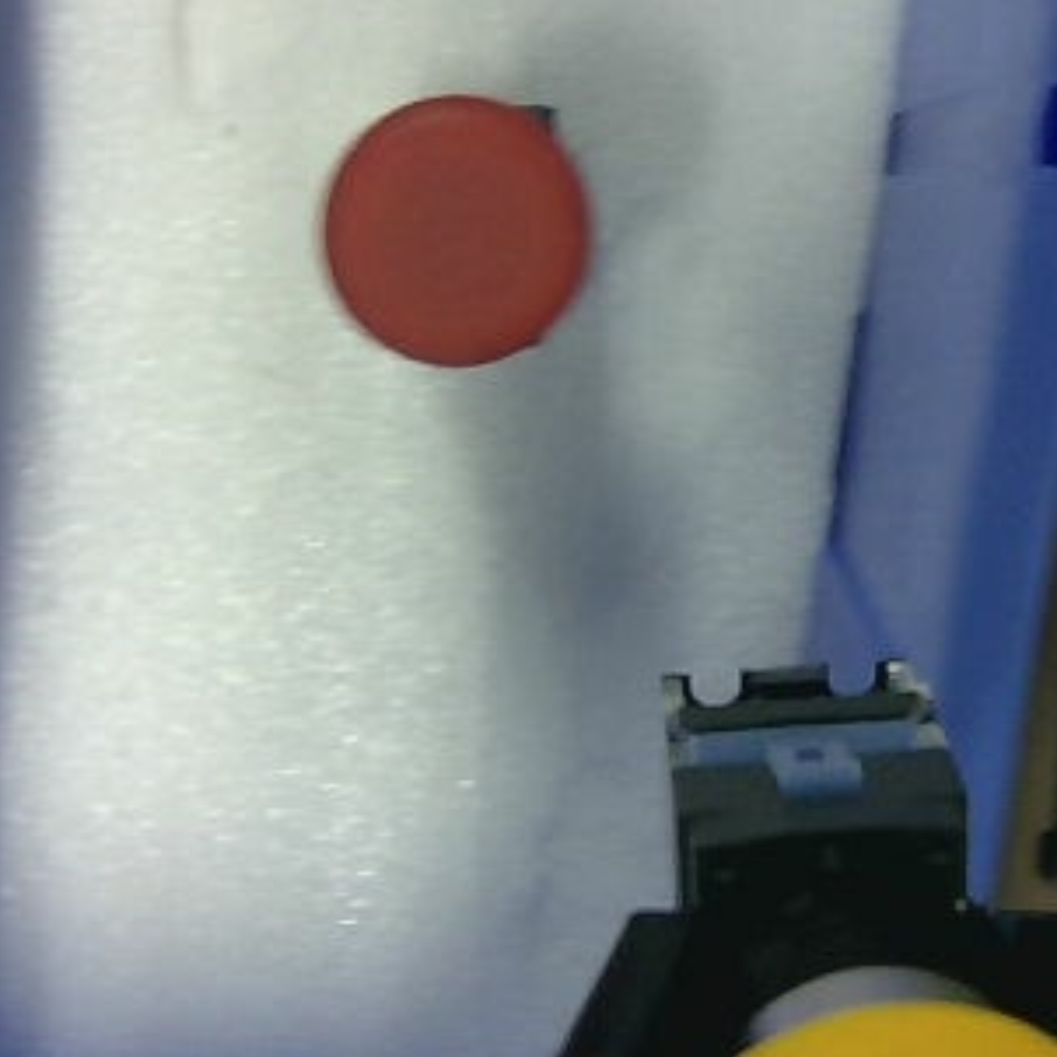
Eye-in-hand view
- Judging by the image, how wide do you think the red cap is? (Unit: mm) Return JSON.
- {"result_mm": 41}
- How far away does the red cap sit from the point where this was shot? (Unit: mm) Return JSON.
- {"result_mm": 257}
